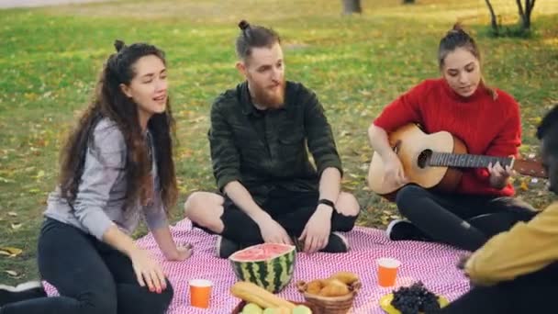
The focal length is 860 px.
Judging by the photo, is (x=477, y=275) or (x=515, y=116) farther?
(x=515, y=116)

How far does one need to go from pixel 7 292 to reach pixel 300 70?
8.57 m

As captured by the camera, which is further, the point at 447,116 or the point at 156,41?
the point at 156,41

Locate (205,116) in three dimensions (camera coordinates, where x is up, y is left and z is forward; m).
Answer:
(0.46, 0.83, 9.56)

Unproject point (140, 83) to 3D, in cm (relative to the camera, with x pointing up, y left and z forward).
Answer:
(37, 70, 432)

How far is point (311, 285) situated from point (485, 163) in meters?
1.43

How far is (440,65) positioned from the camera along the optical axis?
507 cm

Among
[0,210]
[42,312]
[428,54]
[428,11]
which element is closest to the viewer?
[42,312]

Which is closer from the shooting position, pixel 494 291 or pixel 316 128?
pixel 494 291

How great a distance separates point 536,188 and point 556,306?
3.19 m

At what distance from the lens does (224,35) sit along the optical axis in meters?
16.6

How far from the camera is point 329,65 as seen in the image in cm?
1275

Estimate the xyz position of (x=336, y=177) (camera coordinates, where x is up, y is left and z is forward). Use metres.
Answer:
(-0.12, -0.33, 4.96)

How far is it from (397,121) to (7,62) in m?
9.72

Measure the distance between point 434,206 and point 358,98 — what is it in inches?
214

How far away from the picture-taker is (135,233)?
5691 millimetres

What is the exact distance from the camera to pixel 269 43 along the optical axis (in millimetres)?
4824

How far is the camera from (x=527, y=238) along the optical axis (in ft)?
10.2

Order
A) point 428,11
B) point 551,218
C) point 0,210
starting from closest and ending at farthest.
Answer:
point 551,218
point 0,210
point 428,11

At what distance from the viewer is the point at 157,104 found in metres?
4.35

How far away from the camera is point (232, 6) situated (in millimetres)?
22297

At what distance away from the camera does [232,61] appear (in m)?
13.3

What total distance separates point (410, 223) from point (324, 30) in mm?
12027
